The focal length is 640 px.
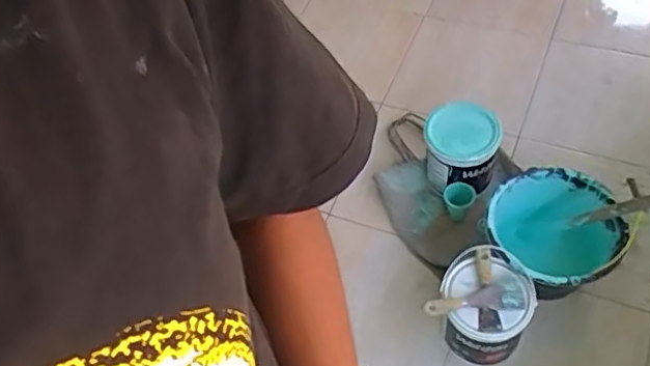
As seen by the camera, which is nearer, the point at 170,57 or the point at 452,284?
the point at 170,57

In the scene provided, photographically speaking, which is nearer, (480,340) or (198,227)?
(198,227)

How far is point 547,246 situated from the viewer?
1.446 metres

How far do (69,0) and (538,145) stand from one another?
1701 millimetres

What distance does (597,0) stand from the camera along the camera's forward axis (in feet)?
8.688

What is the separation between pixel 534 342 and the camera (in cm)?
140.4

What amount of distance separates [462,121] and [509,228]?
0.900 ft

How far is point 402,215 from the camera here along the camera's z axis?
1.630 m

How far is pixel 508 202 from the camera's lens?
1.460 meters

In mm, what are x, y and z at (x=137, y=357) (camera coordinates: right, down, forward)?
(-66, 61, 223)

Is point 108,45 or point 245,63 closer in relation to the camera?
point 108,45

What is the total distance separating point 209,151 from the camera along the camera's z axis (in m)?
0.249

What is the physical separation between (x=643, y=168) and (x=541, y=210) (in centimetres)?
37.7

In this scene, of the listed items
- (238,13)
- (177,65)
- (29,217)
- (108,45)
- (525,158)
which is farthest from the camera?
(525,158)

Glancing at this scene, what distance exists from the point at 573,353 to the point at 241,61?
1.294m

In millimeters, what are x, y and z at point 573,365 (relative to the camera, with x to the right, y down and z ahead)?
(536, 393, 1377)

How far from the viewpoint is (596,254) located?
1379mm

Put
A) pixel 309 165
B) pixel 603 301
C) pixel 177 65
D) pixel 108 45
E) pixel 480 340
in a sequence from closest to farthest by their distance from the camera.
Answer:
pixel 108 45, pixel 177 65, pixel 309 165, pixel 480 340, pixel 603 301

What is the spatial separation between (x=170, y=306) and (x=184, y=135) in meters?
0.063

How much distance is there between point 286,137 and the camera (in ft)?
1.150

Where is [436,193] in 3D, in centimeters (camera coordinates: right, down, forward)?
(28.8, 2.7, 163.9)

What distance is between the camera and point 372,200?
1.657m

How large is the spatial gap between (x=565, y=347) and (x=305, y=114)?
1.245 meters
